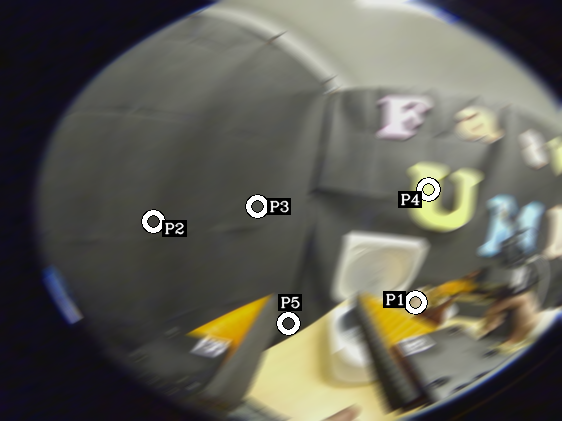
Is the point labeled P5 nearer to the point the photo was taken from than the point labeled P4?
no

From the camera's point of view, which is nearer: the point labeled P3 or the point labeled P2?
the point labeled P2

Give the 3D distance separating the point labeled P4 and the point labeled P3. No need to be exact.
81 cm

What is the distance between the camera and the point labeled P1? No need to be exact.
43 cm

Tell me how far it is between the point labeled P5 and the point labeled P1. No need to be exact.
85 cm

